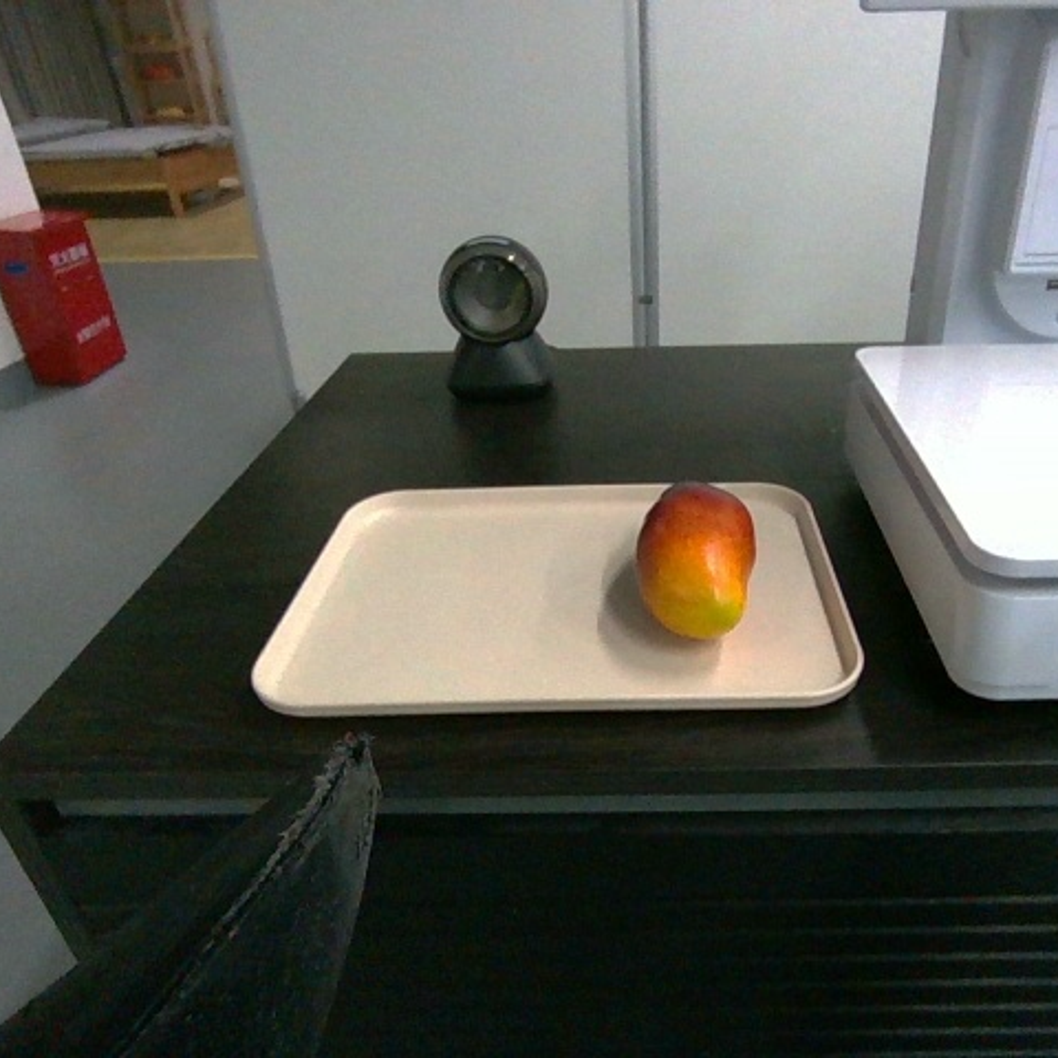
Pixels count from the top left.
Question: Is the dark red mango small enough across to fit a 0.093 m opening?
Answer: yes

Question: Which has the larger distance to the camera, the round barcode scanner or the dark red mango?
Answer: the round barcode scanner

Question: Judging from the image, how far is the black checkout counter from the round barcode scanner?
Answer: 0.424 m

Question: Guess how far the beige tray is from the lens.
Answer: 0.482 m

